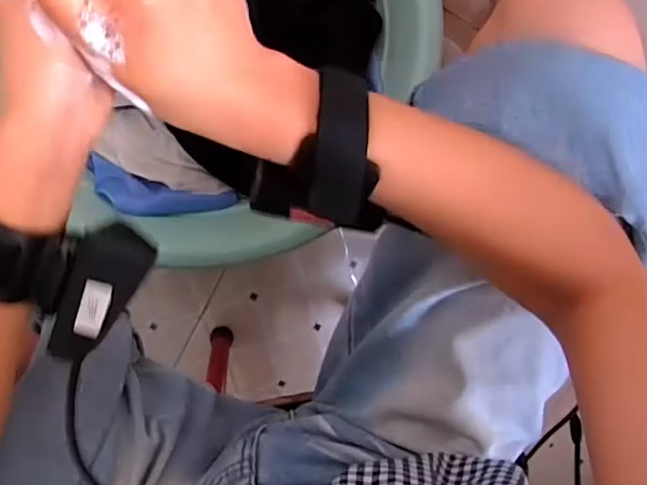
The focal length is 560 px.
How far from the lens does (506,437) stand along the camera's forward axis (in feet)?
1.181

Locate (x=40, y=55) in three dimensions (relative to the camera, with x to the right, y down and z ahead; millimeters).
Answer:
(-108, -79, 198)

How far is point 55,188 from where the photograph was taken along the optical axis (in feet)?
0.724

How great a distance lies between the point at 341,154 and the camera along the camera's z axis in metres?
0.228

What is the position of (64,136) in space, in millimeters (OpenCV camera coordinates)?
(-106, -46, 215)

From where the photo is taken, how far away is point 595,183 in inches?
10.61

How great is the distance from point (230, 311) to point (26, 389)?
0.452m

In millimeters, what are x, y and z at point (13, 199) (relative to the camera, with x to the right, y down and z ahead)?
(-127, -19, 207)

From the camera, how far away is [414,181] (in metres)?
0.238

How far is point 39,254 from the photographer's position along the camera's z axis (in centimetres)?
22.3

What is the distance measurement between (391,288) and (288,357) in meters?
0.393

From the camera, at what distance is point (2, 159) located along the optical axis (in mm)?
199

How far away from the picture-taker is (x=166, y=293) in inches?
28.17

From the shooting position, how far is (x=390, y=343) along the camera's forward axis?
0.383 meters
